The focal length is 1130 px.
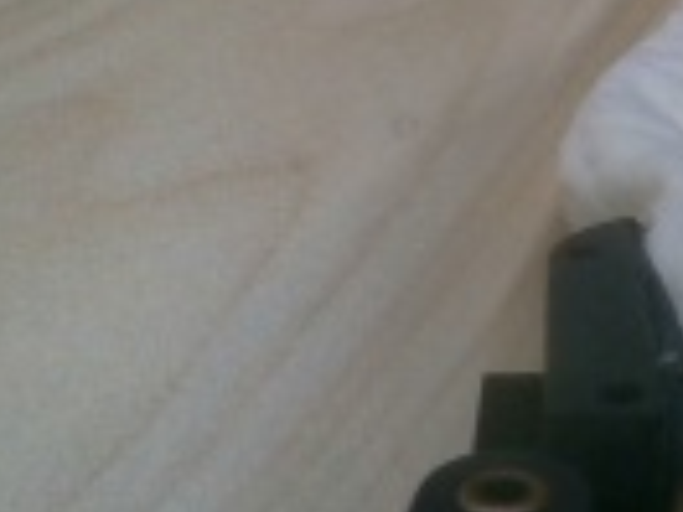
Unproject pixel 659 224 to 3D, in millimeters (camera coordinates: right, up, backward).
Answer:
(29, 3, -99)

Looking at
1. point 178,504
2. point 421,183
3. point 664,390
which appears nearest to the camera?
point 664,390

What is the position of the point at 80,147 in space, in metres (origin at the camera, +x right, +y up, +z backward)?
(-0.027, 0.012, -0.128)

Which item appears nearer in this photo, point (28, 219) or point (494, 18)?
point (28, 219)

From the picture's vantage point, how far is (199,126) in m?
0.132

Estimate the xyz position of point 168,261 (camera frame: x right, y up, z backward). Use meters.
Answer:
(-0.017, -0.001, -0.123)

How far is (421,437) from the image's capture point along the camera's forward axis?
11.9 centimetres

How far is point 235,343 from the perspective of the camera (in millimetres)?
120

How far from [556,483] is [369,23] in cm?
8.8

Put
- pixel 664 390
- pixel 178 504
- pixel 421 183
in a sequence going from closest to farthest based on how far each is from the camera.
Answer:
pixel 664 390
pixel 178 504
pixel 421 183

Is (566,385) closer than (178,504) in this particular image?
Yes

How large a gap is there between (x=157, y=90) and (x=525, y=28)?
4.9cm

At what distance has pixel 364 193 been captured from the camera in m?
0.132

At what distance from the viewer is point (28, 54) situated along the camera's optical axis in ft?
0.434

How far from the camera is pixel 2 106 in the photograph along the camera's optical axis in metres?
0.129

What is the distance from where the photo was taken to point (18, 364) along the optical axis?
0.115 meters

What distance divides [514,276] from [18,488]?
56mm

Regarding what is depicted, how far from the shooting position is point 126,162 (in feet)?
0.420

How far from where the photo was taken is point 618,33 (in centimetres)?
15.4

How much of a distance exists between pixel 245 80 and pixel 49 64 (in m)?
0.021

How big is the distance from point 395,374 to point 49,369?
34mm

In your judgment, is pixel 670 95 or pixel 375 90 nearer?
pixel 670 95
